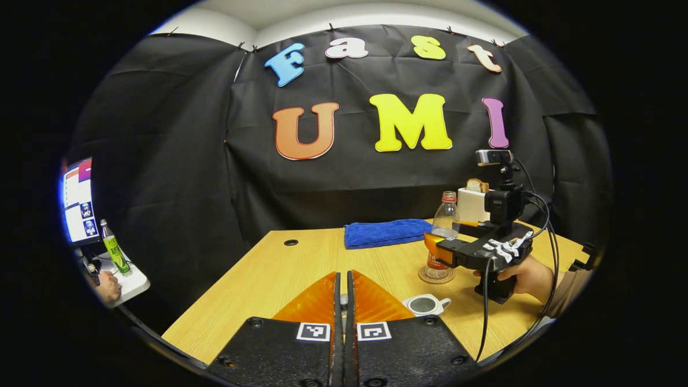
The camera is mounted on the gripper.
Q1. Report the depth value at point (x=238, y=170).
A1. 0.773 m from the camera.

Q2. Report the depth value at point (x=417, y=273).
A2. 0.386 m from the camera.

Q3. Report the depth value at point (x=429, y=220).
A3. 0.724 m from the camera.

Q4. Report the depth value at point (x=246, y=295).
A4. 0.305 m from the camera.

Q5. Report the depth value at point (x=207, y=148).
A5. 0.641 m from the camera.

